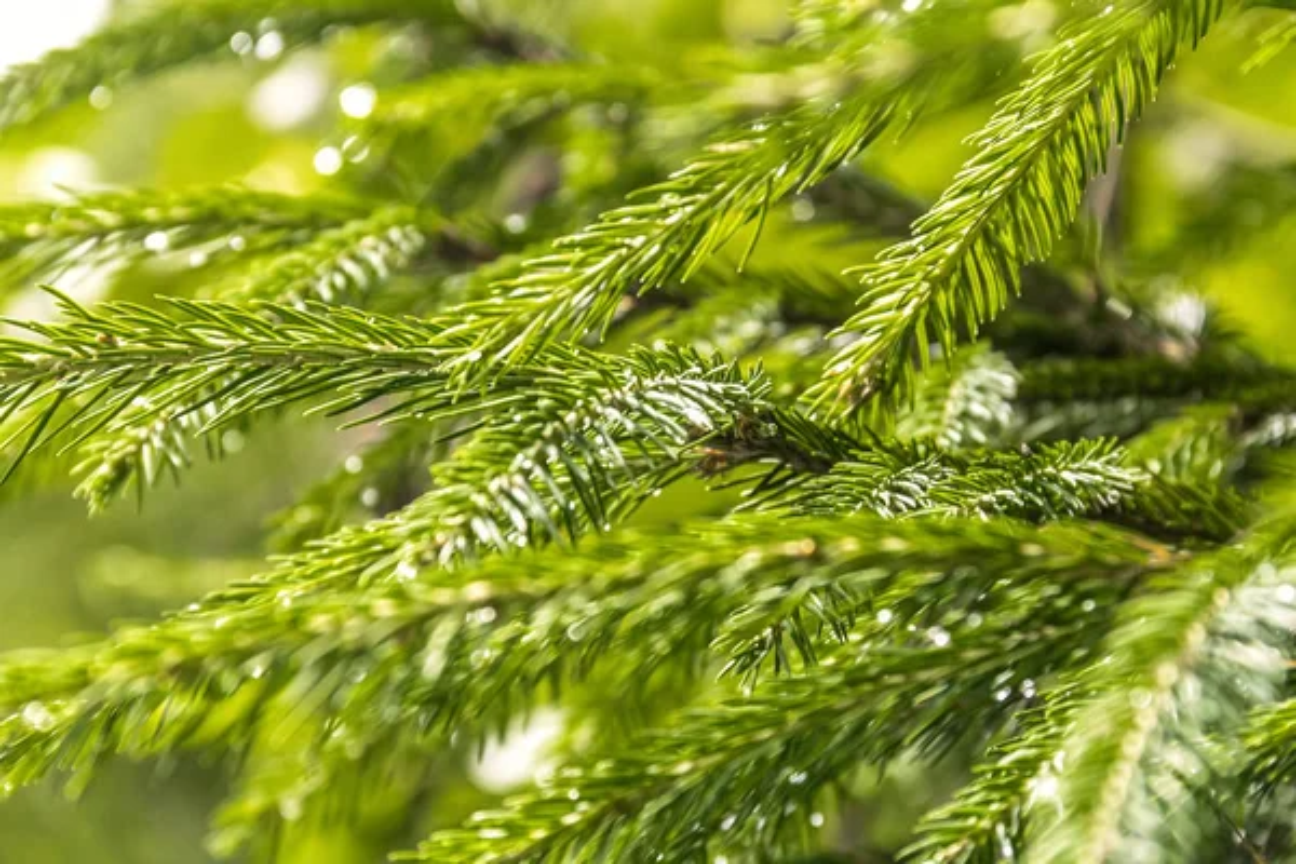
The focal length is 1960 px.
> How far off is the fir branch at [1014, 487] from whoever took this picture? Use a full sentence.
The estimated depth of the fir branch at [1014, 487] from the camera is 41.9 cm.
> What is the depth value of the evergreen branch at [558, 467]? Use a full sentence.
The distance between the lens and the evergreen branch at [558, 467] is 41.4 cm.
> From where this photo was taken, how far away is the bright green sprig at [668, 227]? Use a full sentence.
The depth at the bright green sprig at [668, 227] is 44.0 cm.
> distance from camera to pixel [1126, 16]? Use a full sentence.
The depth of pixel [1126, 16] is 42.1 cm.
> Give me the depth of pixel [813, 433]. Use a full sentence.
The z-distance from the camera to pixel [813, 433] is 42.6 cm.
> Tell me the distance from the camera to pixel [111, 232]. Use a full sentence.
From the viewpoint of this photo, pixel [111, 232] is 55.5 cm away.
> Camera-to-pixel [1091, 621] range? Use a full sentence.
Pixel [1091, 621] is at a depth of 40.5 cm.
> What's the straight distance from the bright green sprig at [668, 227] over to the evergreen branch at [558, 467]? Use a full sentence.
The segment joining the bright green sprig at [668, 227] and the evergreen branch at [558, 467] has a length of 6.4 cm.
